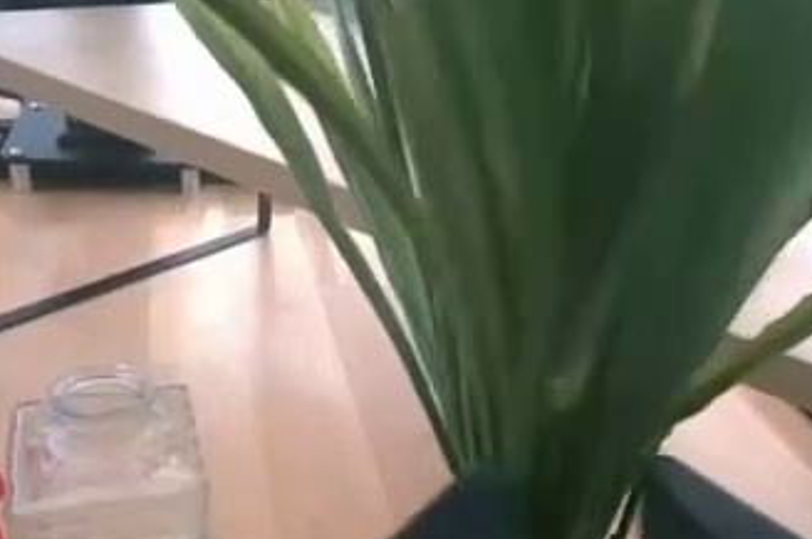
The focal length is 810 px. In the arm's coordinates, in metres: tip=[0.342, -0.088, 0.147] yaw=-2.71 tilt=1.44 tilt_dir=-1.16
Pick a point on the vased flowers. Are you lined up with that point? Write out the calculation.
Vased flowers: at (563, 292)
Spot straight below the gripper: (582, 529)
Offset right in the picture ≈ -0.010 m
Offset up in the picture ≈ -0.007 m, ignoring height (the point only appears above the landing spot because of the viewpoint)
Picture right, in the arm's axes = (cos(yaw), sin(yaw)) = (cos(-2.71), sin(-2.71)) = (-0.908, -0.418)
Picture up, in the arm's axes = (-sin(yaw), cos(yaw)) = (0.418, -0.908)
Move = offset right × picture right + offset up × picture up = -0.010 × (-0.908, -0.418) + (-0.007) × (0.418, -0.908) = (0.006, 0.011) m
New position = tip + move = (0.342, -0.088) + (0.006, 0.011) = (0.348, -0.077) m
Length of the move = √(0.006² + 0.011²) = 0.013 m
Lined up (within 0.02 m)? 0.013 < 0.02, so yes
